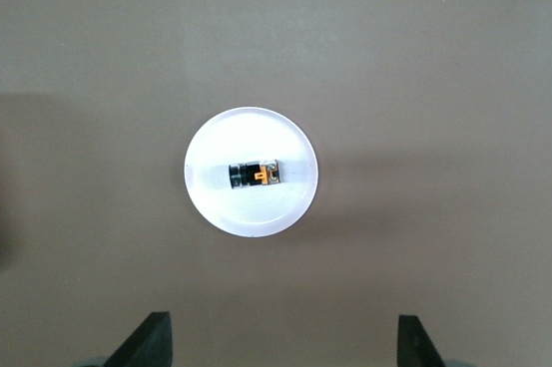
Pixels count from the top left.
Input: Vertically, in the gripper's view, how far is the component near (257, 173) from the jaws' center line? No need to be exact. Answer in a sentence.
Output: That's 3 centimeters up, gripper frame.
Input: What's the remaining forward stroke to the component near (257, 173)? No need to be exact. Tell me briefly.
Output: About 36 centimeters.
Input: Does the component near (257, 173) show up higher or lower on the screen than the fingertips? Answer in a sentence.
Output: In the photo, the component near (257, 173) appears higher than the fingertips.
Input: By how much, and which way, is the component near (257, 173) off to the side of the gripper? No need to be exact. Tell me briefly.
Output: Probably 6 centimeters to the left.
